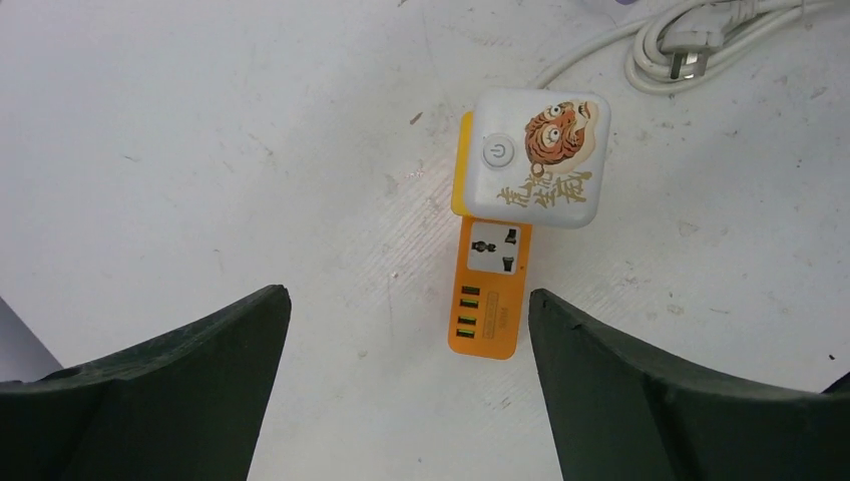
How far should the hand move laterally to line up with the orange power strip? 54 mm right
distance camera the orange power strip around 302 mm
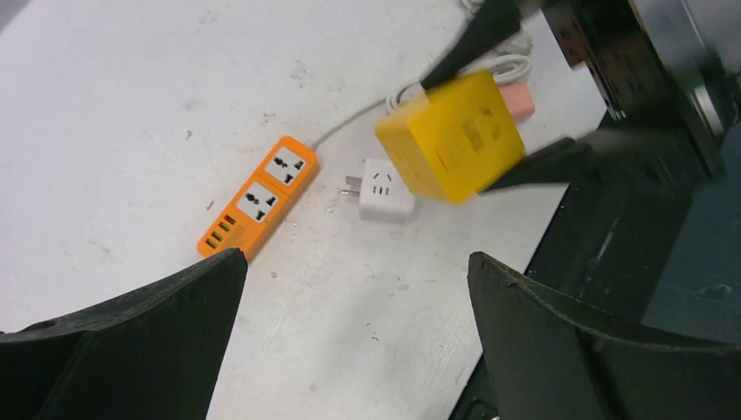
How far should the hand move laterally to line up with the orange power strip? 121 mm left
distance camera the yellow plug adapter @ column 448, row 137 around 207 mm
